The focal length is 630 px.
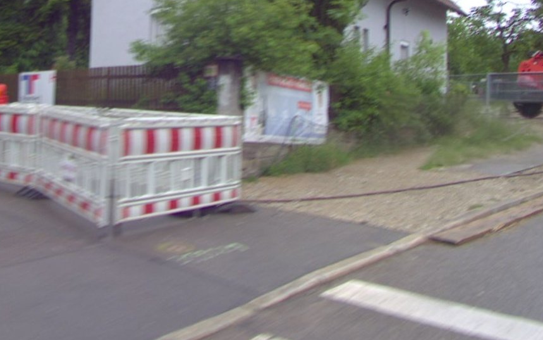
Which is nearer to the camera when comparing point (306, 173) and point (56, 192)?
point (56, 192)

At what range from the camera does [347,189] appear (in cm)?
959

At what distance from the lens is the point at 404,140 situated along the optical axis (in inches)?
645

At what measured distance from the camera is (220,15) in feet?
33.0

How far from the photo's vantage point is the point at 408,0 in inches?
879

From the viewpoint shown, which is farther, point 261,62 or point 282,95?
point 282,95

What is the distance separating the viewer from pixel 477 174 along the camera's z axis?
11.6 meters

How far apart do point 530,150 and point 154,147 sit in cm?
1149

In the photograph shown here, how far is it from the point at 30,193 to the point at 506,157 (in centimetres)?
1037

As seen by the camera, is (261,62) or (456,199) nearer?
(456,199)

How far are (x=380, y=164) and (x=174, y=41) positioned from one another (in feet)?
15.6

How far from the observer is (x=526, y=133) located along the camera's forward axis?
15.3 meters

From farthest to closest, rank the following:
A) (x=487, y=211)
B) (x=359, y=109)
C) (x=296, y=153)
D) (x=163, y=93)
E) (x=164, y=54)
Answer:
(x=359, y=109) → (x=296, y=153) → (x=163, y=93) → (x=164, y=54) → (x=487, y=211)

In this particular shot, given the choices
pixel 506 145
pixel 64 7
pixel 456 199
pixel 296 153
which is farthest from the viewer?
pixel 64 7

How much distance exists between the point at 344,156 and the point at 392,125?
422 cm

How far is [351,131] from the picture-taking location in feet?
45.8

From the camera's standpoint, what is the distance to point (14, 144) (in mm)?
7768

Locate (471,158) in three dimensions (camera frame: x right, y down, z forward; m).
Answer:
(3.92, -0.28, 13.85)

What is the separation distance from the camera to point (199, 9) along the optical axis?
9982 mm

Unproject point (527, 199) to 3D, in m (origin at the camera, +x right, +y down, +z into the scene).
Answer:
(3.41, 0.34, 9.64)

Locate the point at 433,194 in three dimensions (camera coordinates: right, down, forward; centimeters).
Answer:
(218, 30, 951)

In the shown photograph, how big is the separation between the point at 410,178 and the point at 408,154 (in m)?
4.14

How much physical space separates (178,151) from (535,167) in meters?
8.59
